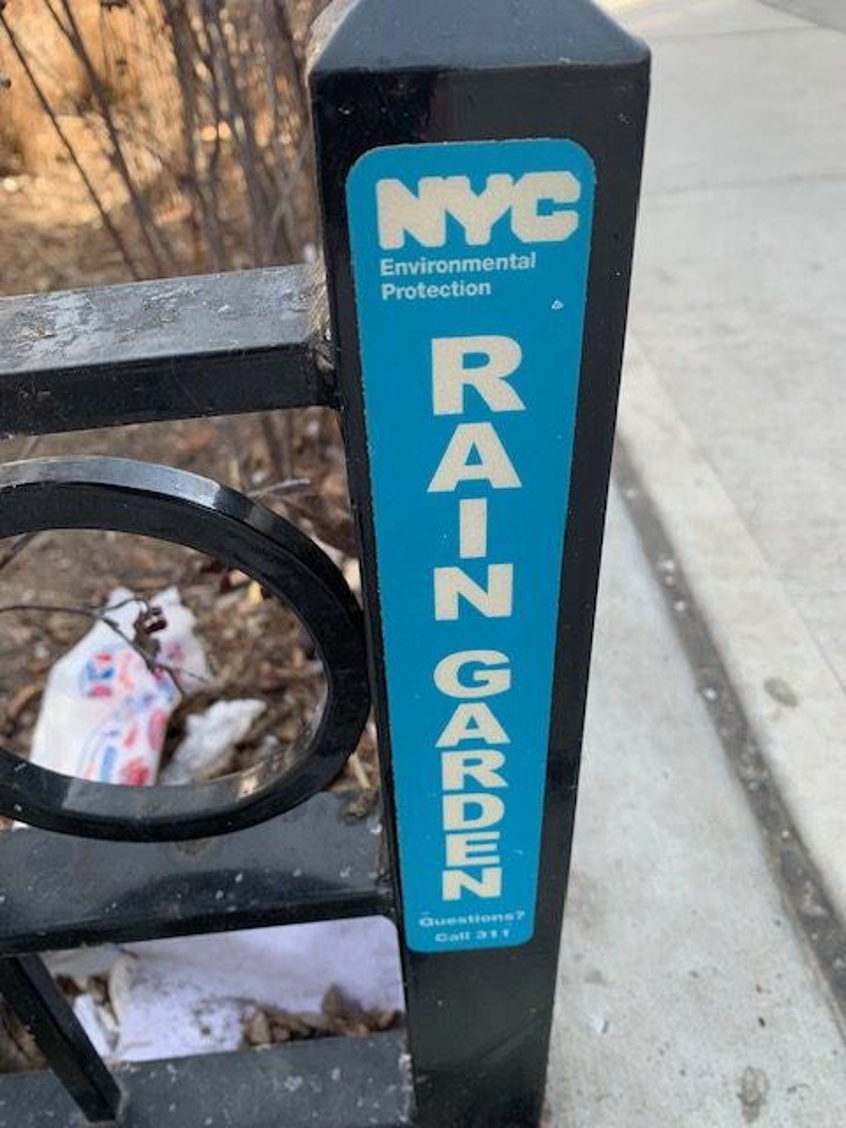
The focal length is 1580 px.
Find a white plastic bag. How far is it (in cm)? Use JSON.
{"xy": [117, 695], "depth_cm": 100.0}
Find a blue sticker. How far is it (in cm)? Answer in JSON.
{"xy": [467, 501], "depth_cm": 56.0}
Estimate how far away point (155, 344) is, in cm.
55.2
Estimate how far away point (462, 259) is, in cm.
51.0
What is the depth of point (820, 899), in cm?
92.1
